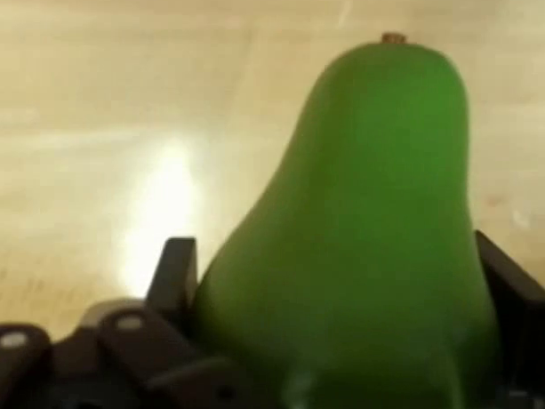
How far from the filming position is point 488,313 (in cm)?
12.7

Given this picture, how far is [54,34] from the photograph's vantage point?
181 millimetres

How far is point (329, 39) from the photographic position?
0.186 metres

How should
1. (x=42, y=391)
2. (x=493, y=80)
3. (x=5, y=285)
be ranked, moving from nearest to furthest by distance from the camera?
(x=42, y=391) < (x=493, y=80) < (x=5, y=285)

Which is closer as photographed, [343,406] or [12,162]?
[343,406]

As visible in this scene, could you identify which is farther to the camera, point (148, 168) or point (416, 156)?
point (148, 168)

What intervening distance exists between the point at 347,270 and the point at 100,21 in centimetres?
10.5

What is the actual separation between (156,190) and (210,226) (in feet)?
0.075

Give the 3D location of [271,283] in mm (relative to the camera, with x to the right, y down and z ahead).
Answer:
(0, 15, 123)

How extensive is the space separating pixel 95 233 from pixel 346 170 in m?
0.122

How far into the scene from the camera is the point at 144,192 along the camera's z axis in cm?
21.3

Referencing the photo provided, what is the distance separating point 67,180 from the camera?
8.22 inches

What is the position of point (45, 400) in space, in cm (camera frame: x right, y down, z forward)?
(-3.7, 3.2, 10.2)

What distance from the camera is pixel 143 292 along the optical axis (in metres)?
0.238

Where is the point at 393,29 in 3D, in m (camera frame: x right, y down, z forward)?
(0.033, -0.048, 0.186)

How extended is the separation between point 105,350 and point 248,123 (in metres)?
0.107

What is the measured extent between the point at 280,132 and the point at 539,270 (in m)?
0.111

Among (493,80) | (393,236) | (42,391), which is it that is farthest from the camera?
(493,80)

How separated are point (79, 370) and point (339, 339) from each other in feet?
0.150

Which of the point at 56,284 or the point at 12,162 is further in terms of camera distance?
the point at 56,284

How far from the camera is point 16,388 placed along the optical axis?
0.317 feet

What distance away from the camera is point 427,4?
0.182 metres

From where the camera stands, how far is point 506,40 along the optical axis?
0.622 feet
